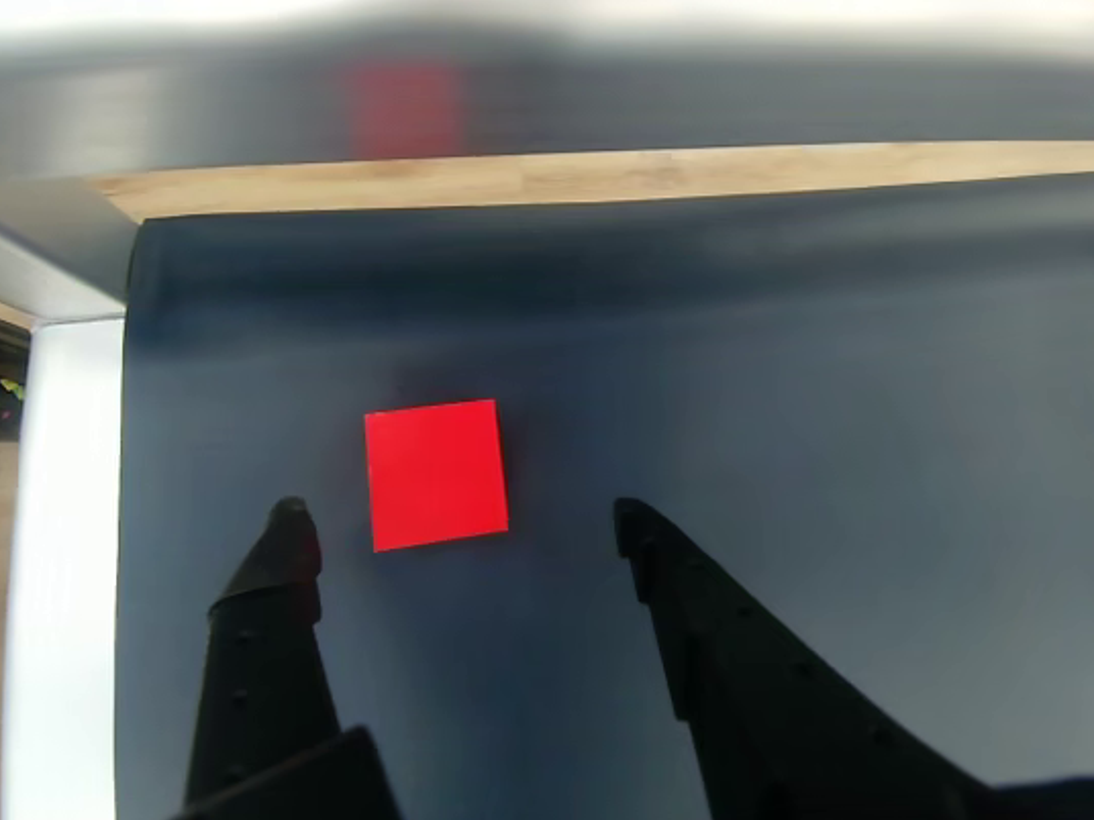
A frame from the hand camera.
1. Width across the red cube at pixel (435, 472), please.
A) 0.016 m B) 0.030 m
B)
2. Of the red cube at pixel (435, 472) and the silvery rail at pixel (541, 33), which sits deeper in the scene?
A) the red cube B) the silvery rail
A)
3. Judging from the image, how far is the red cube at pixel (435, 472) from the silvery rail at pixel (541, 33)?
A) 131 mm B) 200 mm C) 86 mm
C)
